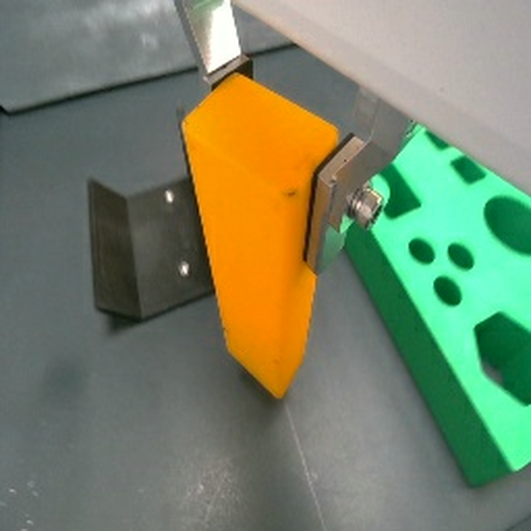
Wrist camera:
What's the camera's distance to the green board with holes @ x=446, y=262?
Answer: Approximately 26.2 cm.
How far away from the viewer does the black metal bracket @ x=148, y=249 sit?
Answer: Approximately 32.2 cm.
